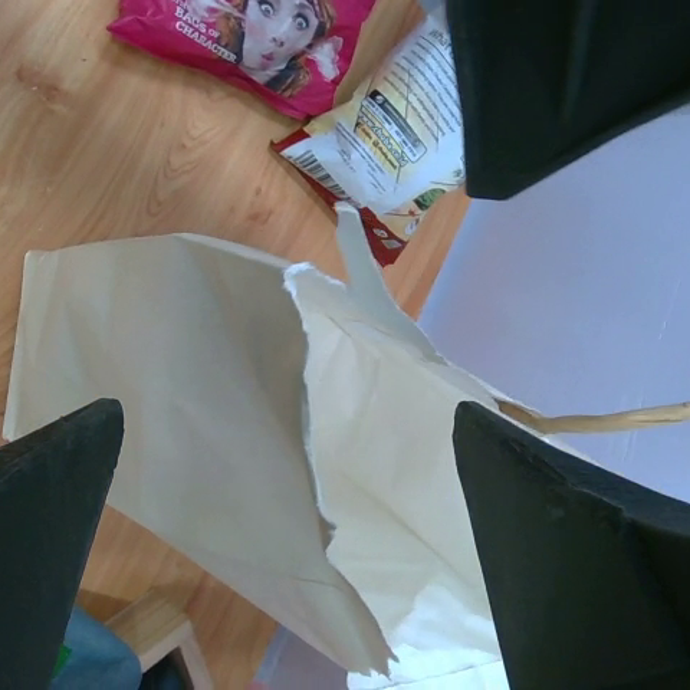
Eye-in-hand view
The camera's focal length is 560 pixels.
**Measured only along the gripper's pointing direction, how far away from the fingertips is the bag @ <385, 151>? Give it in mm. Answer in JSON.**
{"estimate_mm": 322}

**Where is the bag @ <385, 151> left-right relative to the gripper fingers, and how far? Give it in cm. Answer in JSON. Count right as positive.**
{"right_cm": 6.7}

